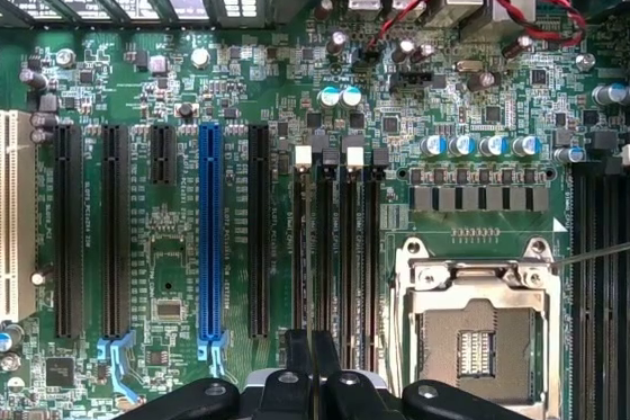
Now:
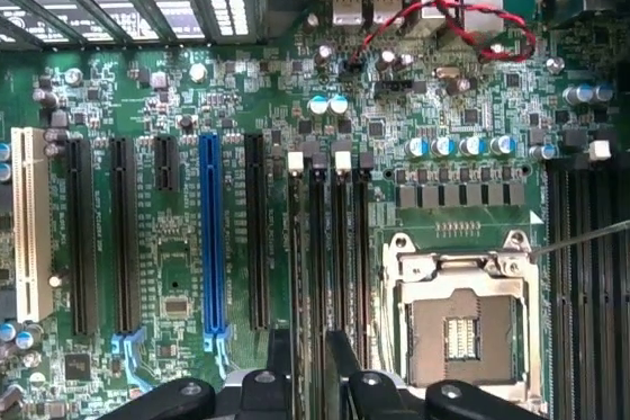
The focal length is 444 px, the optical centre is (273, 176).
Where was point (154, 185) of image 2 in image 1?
[149, 177]
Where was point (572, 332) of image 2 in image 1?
[594, 350]
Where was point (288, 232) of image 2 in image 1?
[292, 233]
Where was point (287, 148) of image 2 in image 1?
[294, 141]
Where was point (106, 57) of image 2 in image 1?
[101, 38]
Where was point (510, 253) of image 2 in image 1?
[531, 263]
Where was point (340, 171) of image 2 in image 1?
[351, 168]
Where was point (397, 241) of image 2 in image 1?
[410, 246]
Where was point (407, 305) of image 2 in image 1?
[418, 316]
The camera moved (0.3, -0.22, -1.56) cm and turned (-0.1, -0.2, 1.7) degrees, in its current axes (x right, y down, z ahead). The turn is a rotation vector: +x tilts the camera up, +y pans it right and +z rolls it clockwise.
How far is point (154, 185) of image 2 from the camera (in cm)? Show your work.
Match in image 1: (149, 177)
Lens distortion: small
With the camera's turn undone = (149, 177) rotated by (0.1, 0.2, -1.7) degrees = (151, 180)
Parallax in y = 180 - 185 = -5 px, too small to triangulate
Depth by eye ≈ 20.8 cm
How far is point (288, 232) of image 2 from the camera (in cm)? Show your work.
Match in image 1: (292, 233)
Lens distortion: small
With the camera's turn undone = (292, 233) rotated by (0.1, 0.2, -1.7) degrees = (295, 232)
Parallax in x = 295 - 288 = 7 px, too small to triangulate
Depth by eye ≈ 20.7 cm
